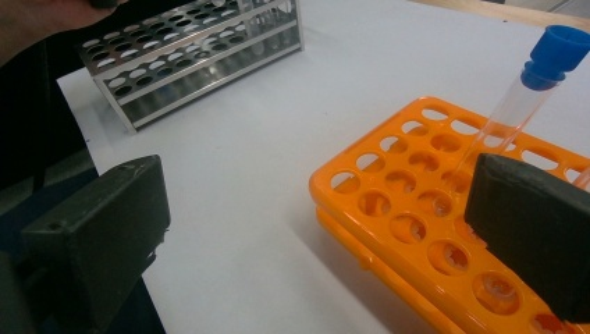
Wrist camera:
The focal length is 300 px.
Query: What distance is the metal rack located at (195, 56) from the camera at (centimetres)? Just the number.
Result: 34.2
Query: Is the spot at (585, 112) less than 60 centimetres from the camera? True or false?
Result: true
Query: Distance from camera: which is greater, the spot at (99, 313) or the spot at (419, 284)?
Result: spot at (419, 284)
Query: What's the camera's distance to the spot at (466, 292) (centimetres)? Just the number.
Result: 12.9
Query: What's nearer the camera in this picture, the spot at (233, 192) or the spot at (16, 217)?
Result: spot at (233, 192)
Query: Straight-line distance, the metal rack located at (195, 56) to the spot at (16, 217) (centimetres)? Just the number.
Result: 25.8
